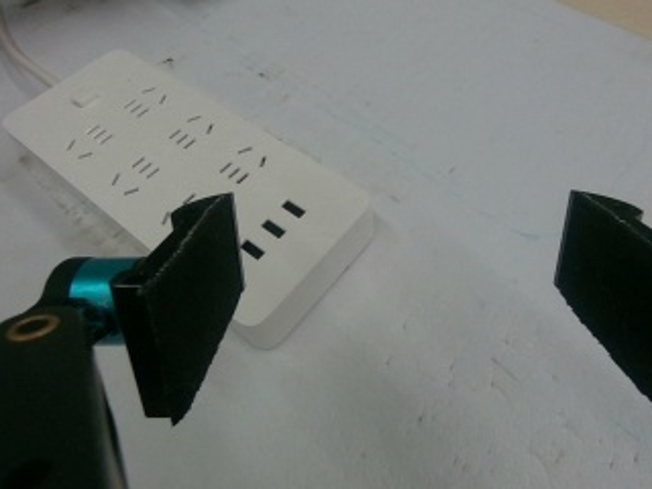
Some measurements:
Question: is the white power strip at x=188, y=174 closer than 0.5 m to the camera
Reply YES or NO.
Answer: YES

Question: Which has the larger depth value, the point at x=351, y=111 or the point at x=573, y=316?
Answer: the point at x=351, y=111

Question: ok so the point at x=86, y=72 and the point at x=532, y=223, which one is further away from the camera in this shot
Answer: the point at x=86, y=72

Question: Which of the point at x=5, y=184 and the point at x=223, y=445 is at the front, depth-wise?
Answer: the point at x=223, y=445

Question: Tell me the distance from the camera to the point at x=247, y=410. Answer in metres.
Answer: about 0.195 m

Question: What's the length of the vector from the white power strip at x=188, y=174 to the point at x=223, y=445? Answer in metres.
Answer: about 0.131 m

